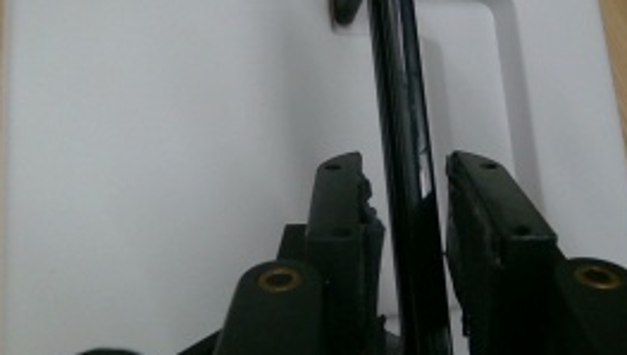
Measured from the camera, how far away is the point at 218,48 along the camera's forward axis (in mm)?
161

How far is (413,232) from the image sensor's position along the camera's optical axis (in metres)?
0.09

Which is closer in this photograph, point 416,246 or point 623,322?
point 623,322

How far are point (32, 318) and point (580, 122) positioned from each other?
0.582 feet

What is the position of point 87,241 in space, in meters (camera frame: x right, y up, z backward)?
(-0.062, -0.018, -0.151)

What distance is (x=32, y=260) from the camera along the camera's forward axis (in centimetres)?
14.9

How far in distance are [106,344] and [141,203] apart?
40mm

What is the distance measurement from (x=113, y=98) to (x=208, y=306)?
2.60 inches

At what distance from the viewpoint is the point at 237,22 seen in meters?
0.16

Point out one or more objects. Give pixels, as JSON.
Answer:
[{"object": "handle", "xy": [401, 113]}]

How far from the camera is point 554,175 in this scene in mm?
164

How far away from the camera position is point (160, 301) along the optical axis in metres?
0.15

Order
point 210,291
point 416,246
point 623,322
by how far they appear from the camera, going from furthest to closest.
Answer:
point 210,291, point 416,246, point 623,322

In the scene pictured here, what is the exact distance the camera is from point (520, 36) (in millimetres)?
170

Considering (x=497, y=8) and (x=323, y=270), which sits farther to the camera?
(x=497, y=8)

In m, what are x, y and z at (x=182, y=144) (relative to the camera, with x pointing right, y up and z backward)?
(-0.038, 0.010, -0.156)

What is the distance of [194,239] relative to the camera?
0.508 feet

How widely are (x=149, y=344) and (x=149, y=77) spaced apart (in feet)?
0.25
